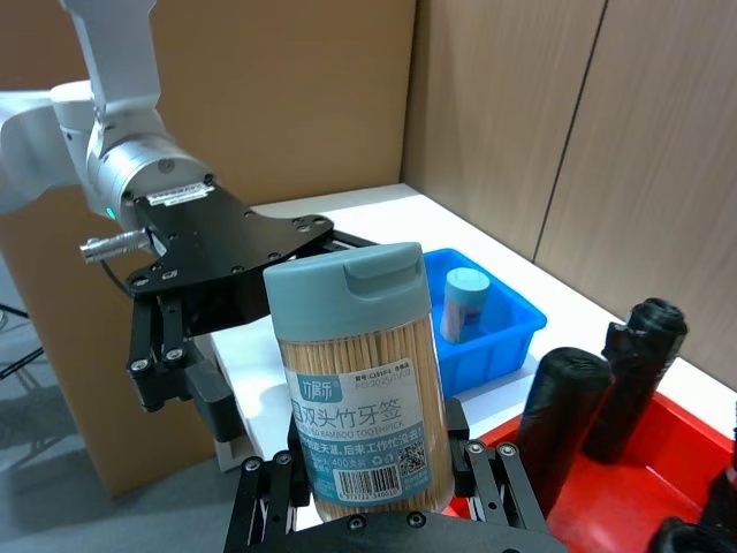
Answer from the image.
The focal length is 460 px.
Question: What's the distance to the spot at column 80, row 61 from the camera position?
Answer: Approx. 0.589 m.

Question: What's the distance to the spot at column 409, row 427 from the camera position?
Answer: Approx. 0.118 m.

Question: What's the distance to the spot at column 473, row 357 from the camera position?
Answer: Approx. 0.455 m.

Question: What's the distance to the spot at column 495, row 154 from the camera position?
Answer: Approx. 0.735 m.

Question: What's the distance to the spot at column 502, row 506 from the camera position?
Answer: Approx. 0.122 m.

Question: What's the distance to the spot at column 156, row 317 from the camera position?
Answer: Approx. 0.160 m.

